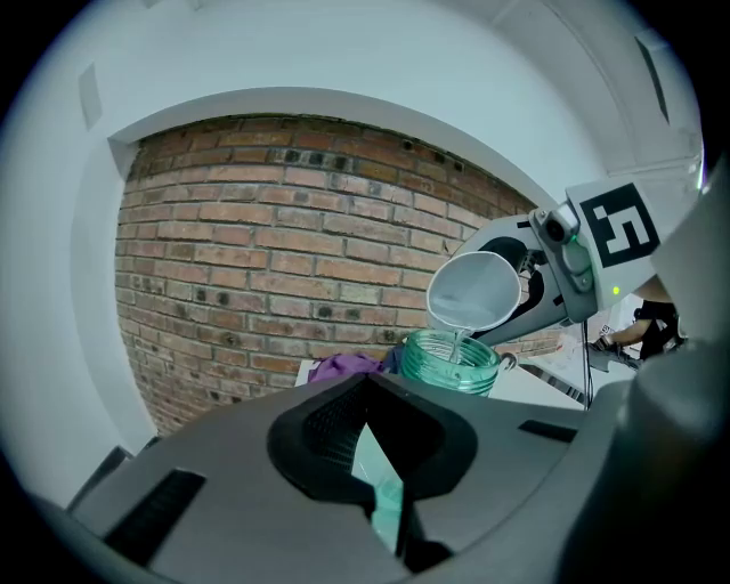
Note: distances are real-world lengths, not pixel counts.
<question>What distance separates the point at (362, 241) from the point at (288, 294)?</question>
<answer>Around 0.241m, point to point.</answer>
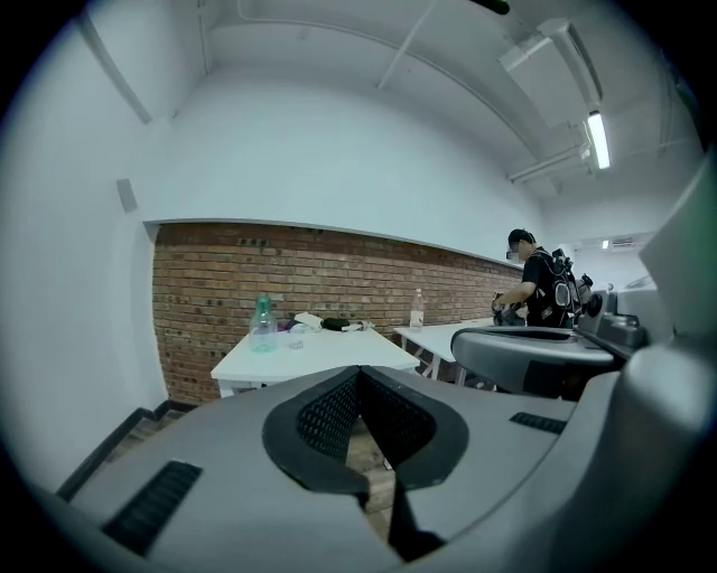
<question>What distance separates the point at (420, 357) from the point at (391, 235)?</question>
<answer>Around 0.875m, point to point.</answer>
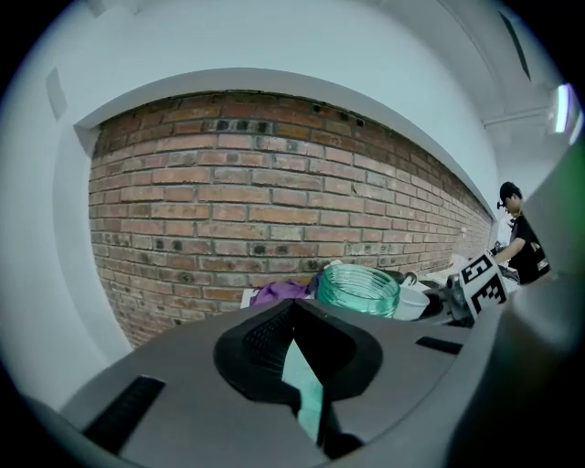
<question>What distance separates the point at (215, 257) from the point at (216, 137)?</question>
<answer>Around 0.396m, point to point.</answer>
